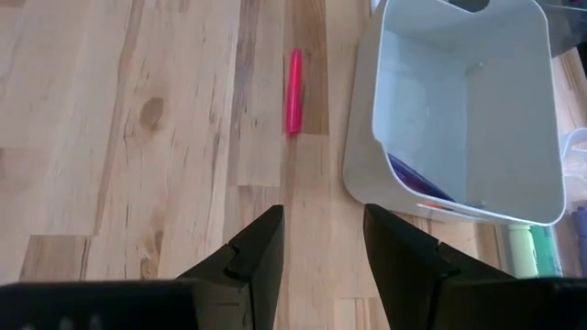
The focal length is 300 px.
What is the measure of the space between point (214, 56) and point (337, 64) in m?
0.119

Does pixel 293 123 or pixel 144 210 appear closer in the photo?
pixel 144 210

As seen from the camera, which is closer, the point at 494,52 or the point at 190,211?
the point at 190,211

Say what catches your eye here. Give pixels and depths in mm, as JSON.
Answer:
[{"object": "white tub", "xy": [459, 120], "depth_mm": 293}]

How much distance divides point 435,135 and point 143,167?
0.262 m

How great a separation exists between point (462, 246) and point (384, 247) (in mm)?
221

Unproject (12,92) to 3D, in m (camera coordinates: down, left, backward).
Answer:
(-0.058, 0.227, -0.232)

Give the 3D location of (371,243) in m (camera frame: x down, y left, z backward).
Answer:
(0.025, -0.023, -0.095)

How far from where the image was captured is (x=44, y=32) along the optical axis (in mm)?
250

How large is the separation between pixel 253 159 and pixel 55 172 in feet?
0.488

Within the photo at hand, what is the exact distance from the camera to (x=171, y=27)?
0.896ft

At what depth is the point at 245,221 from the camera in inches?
9.26

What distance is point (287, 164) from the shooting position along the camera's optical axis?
0.837 ft

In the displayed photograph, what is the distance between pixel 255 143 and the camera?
25.5 cm

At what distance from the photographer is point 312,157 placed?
10.28 inches

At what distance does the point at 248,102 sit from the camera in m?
0.265

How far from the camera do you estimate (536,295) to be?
1.46 inches

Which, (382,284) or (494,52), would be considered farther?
(494,52)
